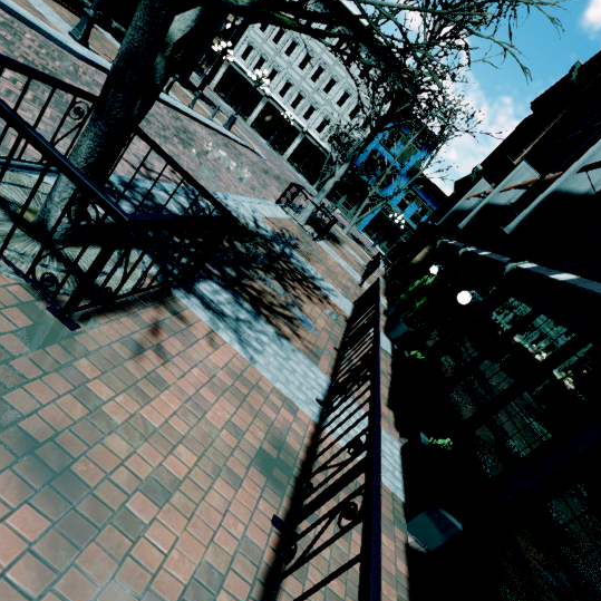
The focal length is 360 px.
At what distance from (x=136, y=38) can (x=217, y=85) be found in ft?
133

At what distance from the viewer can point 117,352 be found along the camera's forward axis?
3.07 m

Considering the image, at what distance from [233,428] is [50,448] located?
1447mm

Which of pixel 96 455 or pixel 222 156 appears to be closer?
pixel 96 455

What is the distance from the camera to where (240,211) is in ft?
30.3

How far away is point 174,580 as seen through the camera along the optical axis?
6.70 ft

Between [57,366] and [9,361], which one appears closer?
[9,361]

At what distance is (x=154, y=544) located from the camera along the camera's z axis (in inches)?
83.8

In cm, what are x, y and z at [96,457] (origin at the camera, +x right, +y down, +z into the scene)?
(-128, 100, 229)

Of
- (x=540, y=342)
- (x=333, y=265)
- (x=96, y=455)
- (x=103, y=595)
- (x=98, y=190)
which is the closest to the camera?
(x=103, y=595)

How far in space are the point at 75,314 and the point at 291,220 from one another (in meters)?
11.1

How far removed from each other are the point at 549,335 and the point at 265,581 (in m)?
5.62

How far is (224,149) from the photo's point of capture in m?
15.7

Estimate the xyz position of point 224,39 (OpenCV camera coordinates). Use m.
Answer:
(-7.44, -25.99, 37.22)

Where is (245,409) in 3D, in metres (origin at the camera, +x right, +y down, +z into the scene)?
(-0.54, 1.11, 3.60)

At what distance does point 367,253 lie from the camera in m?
24.9

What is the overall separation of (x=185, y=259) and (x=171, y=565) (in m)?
3.83

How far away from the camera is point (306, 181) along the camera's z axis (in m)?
35.6

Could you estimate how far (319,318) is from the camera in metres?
7.30

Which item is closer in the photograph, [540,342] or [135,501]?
[135,501]

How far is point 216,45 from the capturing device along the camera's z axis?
78.8 feet

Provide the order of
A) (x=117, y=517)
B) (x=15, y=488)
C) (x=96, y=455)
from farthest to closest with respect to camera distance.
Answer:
(x=96, y=455)
(x=117, y=517)
(x=15, y=488)

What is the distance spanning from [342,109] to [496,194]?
27505mm
